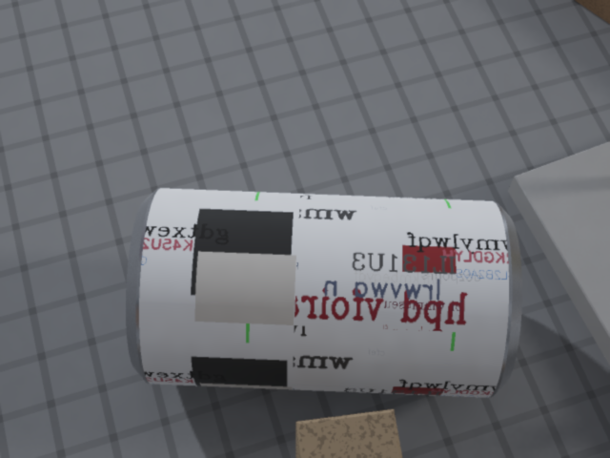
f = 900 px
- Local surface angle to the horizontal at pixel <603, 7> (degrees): 90
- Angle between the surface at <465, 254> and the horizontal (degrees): 3
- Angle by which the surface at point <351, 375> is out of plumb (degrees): 15
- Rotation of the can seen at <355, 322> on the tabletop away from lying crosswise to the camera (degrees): 2
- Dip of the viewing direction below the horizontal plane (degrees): 63
